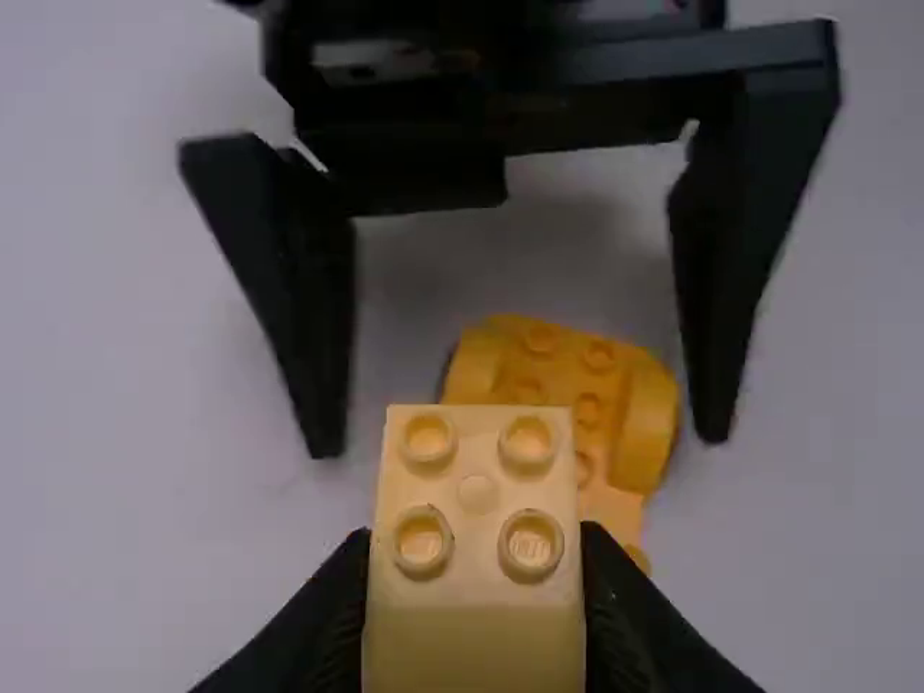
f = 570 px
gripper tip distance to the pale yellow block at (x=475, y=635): 1.7 cm
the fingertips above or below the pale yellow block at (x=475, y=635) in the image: above
